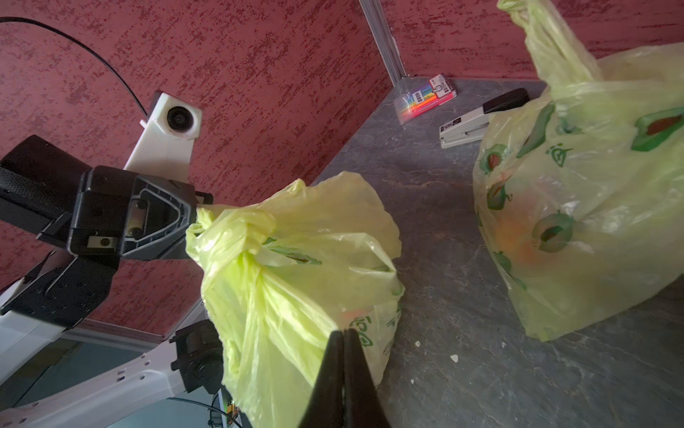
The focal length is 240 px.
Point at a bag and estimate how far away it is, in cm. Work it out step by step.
Position in the image: (578, 173)
Edge pixels: (578, 41), (578, 328)
Size in the image = 328 - 41 = 287 px
Actual size ≈ 23.4 cm
Depth = focal length × actual size / size in the image = 240 × 23.4 / 287 = 19.6 cm
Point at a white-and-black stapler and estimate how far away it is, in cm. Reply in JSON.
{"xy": [464, 130], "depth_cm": 45.7}
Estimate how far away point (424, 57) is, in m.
0.650
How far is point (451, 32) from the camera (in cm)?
54.2
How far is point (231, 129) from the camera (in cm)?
57.4
